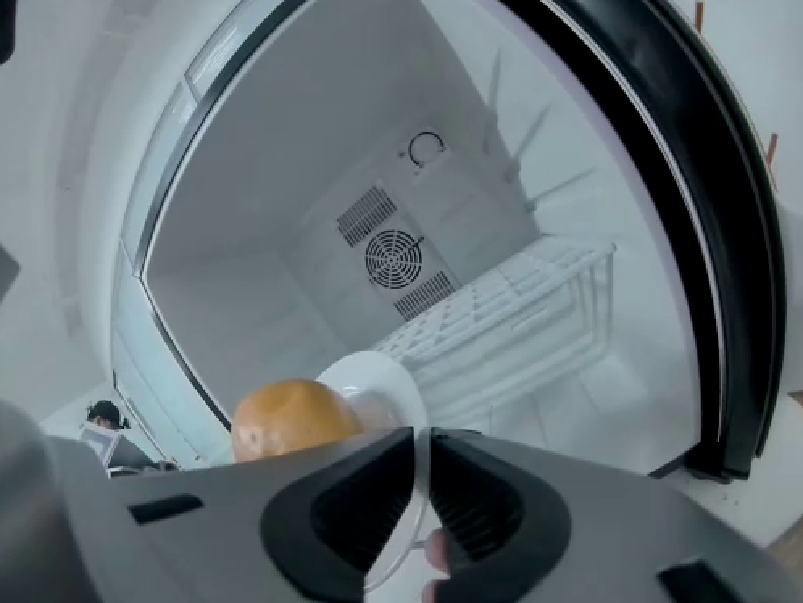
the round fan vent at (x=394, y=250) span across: 3 inches.
